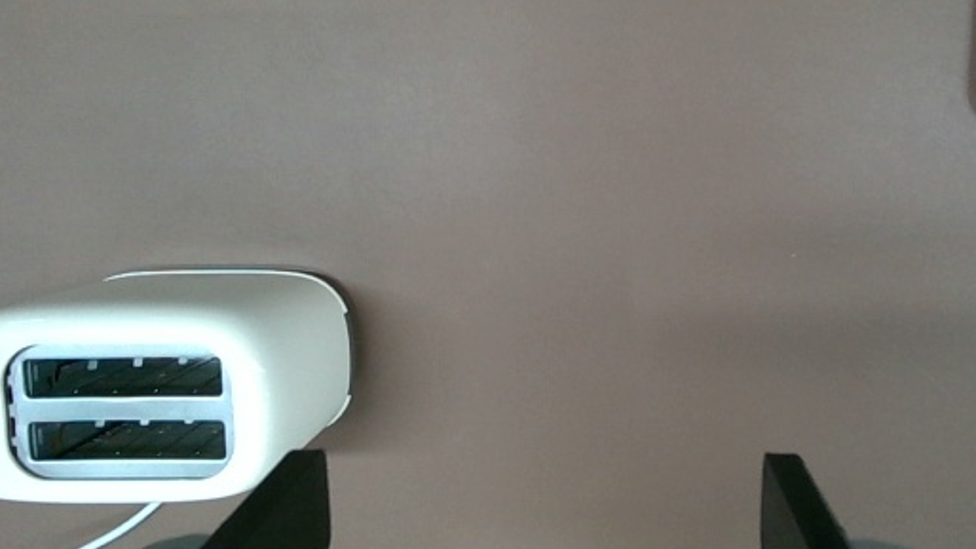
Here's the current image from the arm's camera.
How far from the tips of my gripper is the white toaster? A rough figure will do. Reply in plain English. The gap is 45 centimeters.
